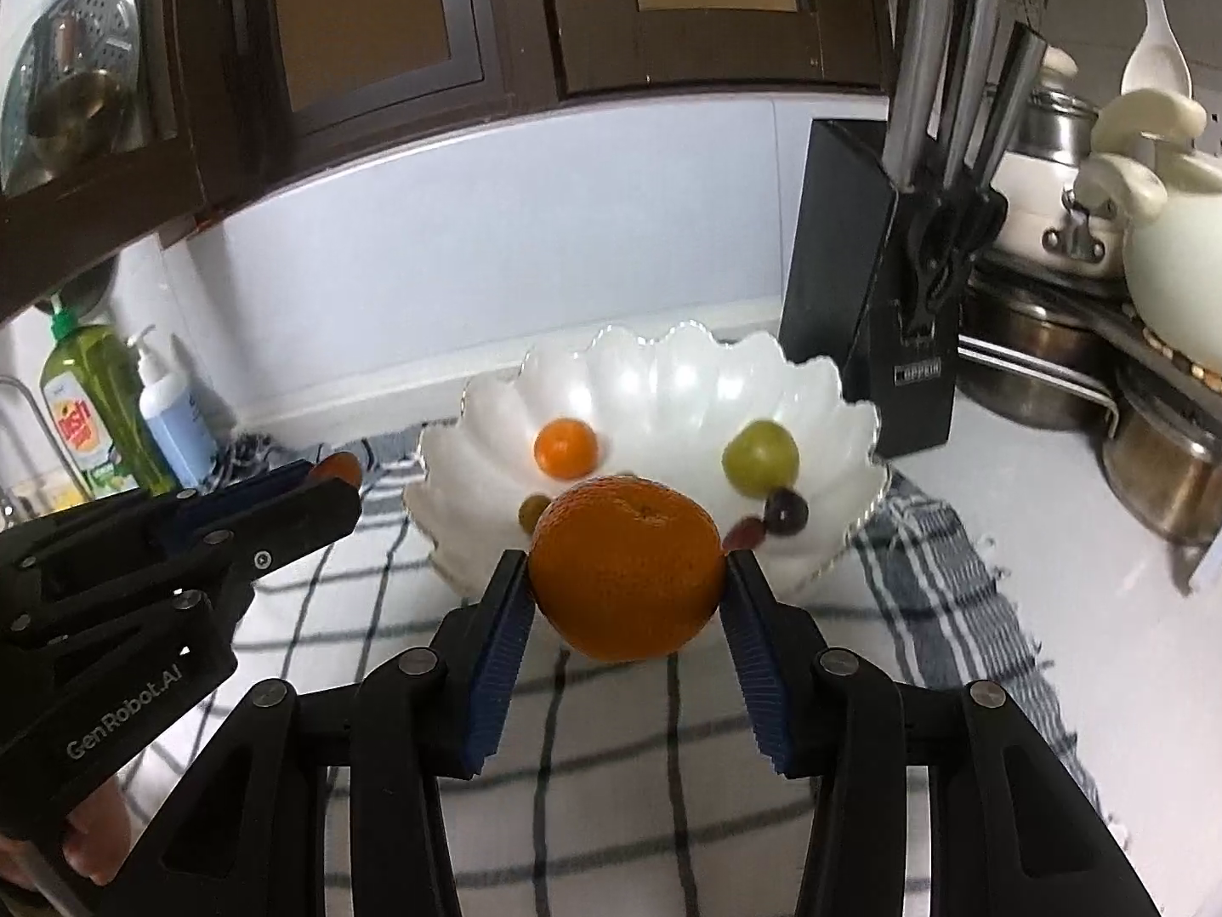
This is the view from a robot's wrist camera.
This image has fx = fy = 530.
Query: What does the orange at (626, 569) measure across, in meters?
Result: 0.044 m
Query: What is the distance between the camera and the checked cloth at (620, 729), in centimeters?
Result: 21.7 cm
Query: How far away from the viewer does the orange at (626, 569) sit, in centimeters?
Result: 10.6 cm
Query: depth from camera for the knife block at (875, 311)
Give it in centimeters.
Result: 30.0 cm
